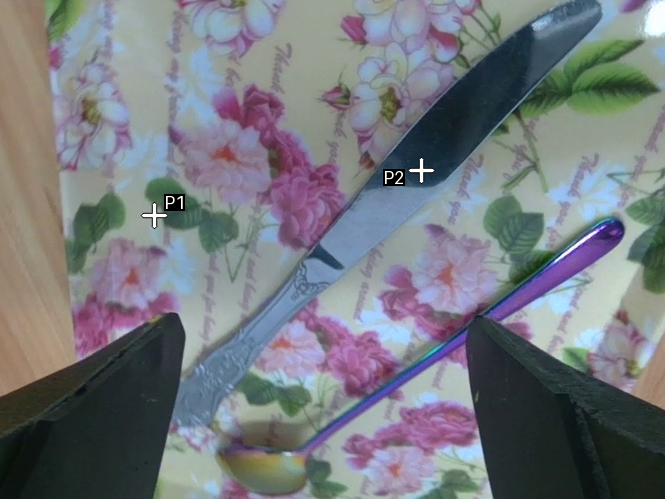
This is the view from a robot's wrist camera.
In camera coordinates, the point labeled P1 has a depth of 0.218m.
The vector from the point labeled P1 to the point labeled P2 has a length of 0.101m.
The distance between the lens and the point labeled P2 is 0.191m.
